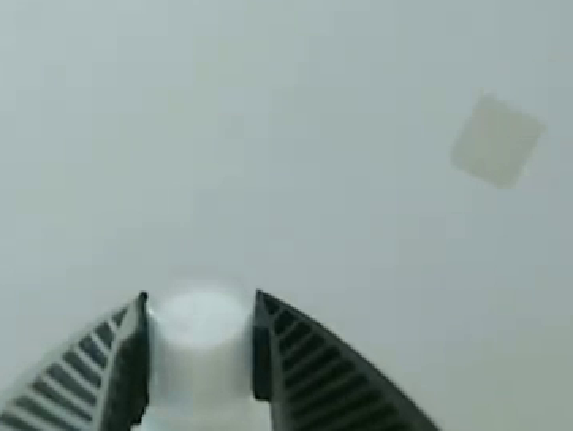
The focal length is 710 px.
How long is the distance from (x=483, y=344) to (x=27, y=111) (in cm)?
39.2

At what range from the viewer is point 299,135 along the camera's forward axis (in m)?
0.53

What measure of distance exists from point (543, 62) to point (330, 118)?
0.17 meters

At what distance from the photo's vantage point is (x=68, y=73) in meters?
0.50

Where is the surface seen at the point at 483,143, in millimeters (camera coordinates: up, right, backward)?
(55, 149, -549)

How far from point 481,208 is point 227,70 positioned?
0.22m

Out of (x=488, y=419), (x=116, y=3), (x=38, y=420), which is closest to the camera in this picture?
(x=38, y=420)

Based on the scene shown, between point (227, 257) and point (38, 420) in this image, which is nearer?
point (38, 420)

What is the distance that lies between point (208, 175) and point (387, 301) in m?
0.17

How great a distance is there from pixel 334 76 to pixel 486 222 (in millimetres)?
164

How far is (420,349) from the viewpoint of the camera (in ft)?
1.88

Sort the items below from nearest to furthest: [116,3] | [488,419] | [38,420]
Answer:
[38,420], [116,3], [488,419]

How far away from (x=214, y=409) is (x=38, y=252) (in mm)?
422

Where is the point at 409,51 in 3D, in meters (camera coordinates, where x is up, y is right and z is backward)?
(0.121, 0.090, -0.528)

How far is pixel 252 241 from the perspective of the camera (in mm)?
538

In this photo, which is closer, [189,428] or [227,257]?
[189,428]

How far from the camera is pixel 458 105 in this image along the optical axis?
54.1cm

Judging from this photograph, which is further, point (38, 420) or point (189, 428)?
point (189, 428)

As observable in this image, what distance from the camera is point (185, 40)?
1.656 ft

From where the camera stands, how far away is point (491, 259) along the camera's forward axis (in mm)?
567

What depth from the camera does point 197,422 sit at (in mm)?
132

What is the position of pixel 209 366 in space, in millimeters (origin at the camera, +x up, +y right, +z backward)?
(-27, -14, -128)

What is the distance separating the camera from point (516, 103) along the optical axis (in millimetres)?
547
